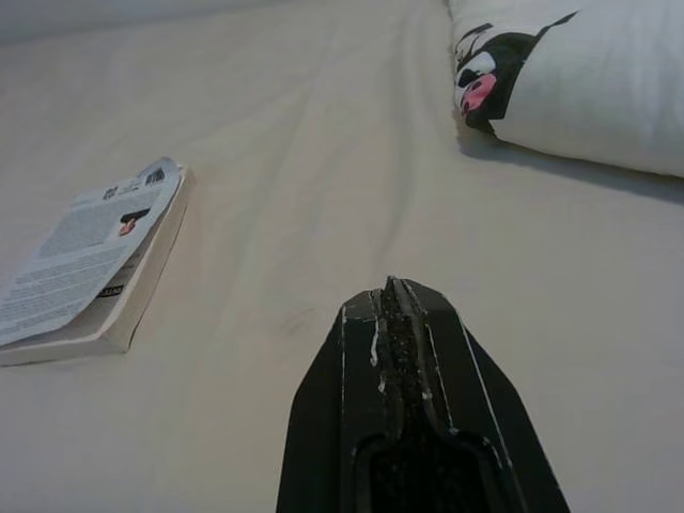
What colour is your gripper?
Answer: Black
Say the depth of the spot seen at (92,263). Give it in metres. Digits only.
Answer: 0.322
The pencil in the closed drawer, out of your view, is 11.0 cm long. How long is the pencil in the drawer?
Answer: The pencil in the drawer is 11.0 cm long.
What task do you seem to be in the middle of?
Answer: You seem to be reaching over a bed-like surface with nothing visibly held, though the exact task isn't clear.
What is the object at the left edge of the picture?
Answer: A paperback book
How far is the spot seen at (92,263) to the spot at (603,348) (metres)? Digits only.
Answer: 0.330
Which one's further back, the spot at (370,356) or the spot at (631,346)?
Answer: spot at (631,346)
